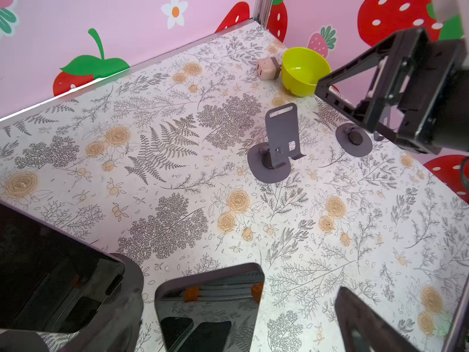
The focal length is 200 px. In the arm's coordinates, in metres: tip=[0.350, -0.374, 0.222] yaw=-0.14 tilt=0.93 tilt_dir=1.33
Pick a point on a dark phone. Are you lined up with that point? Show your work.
Dark phone: at (42, 280)
Going straight down, the gripper lands at: (230, 296)
Offset right in the image: about -0.150 m
Offset up in the image: about 0.011 m
Image right, in the arm's axes = (cos(yaw), sin(yaw)) = (cos(-0.14), sin(-0.14)) = (0.990, -0.140)
Image up, in the arm's axes = (-sin(yaw), cos(yaw)) = (0.140, 0.990)
Move = offset right * image right + offset up * image up = -0.150 * (0.990, -0.140) + 0.011 * (0.140, 0.990) = (-0.147, 0.032) m
Goal = tip + move = (0.350, -0.374) + (-0.147, 0.032) = (0.203, -0.342) m
Distance to move = sqrt((-0.147)^2 + 0.032^2) = 0.150 m
Lined up (within 0.02 m)? 0.150 >= 0.02, so no
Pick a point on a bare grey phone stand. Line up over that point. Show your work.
Bare grey phone stand: at (283, 120)
Going straight down, the gripper lands at: (230, 296)
Offset right in the image: about 0.082 m
Offset up in the image: about 0.219 m
Image right, in the arm's axes = (cos(yaw), sin(yaw)) = (cos(-0.14), sin(-0.14)) = (0.990, -0.140)
Image up, in the arm's axes = (-sin(yaw), cos(yaw)) = (0.140, 0.990)
Move = offset right * image right + offset up * image up = 0.082 * (0.990, -0.140) + 0.219 * (0.140, 0.990) = (0.112, 0.205) m
Goal = tip + move = (0.350, -0.374) + (0.112, 0.205) = (0.462, -0.169) m
Distance to move = sqrt(0.112^2 + 0.205^2) = 0.234 m
Lined up already (within 0.02 m)? 0.234 >= 0.02, so no
